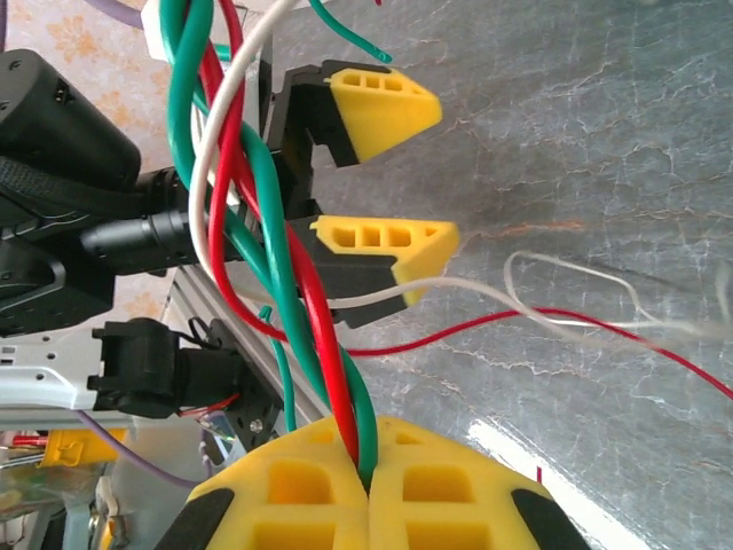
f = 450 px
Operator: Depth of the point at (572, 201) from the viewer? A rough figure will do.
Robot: Somewhere near 10 inches.
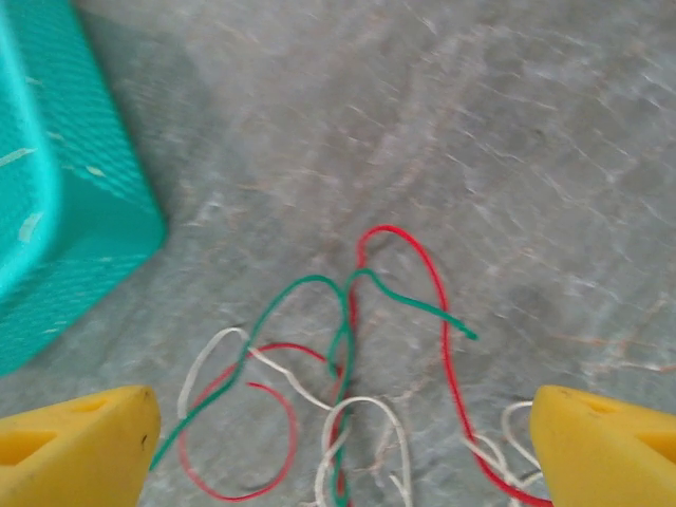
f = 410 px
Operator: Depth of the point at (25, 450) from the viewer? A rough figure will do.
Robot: Somewhere near 3 inches.
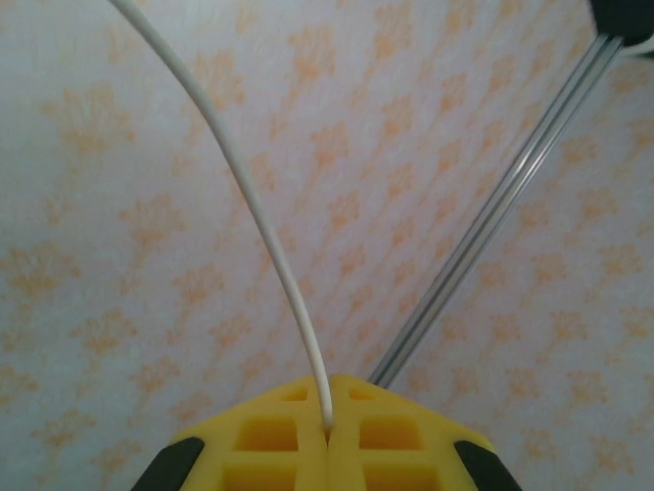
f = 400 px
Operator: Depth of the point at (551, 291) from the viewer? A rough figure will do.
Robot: Somewhere near 26 inches.
